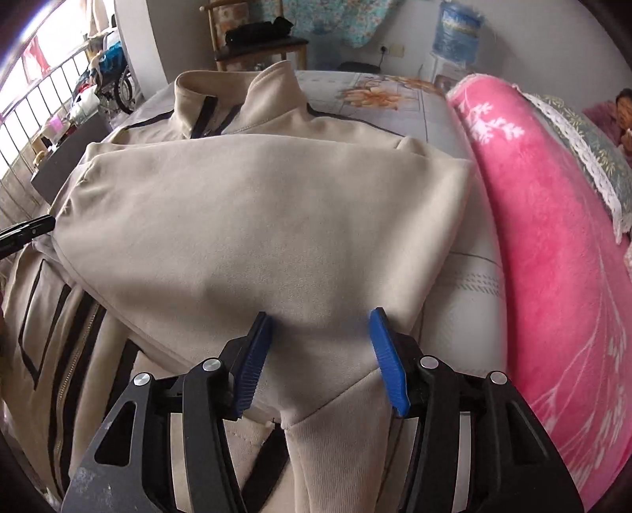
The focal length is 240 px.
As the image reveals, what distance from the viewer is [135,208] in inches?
5.81

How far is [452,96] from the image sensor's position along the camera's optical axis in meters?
0.32

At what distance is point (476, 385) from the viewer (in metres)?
0.06

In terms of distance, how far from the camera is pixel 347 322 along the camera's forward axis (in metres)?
0.11

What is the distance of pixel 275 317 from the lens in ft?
0.36

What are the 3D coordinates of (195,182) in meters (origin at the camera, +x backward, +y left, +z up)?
(-0.149, 0.091, 0.054)

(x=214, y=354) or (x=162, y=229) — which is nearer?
(x=214, y=354)

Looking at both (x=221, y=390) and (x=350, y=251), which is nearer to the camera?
(x=221, y=390)

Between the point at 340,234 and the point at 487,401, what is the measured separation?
0.10m

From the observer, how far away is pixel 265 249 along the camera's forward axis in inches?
4.85

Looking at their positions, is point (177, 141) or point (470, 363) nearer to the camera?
point (470, 363)

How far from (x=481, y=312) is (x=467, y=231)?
0.197ft

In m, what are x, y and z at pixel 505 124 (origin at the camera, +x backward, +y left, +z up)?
(-0.212, -0.238, 0.175)

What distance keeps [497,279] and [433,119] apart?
0.633 feet

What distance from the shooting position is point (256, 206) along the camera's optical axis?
0.13 meters

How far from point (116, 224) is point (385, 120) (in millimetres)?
272

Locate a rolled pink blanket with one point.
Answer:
[553,245]

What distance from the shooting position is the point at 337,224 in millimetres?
130
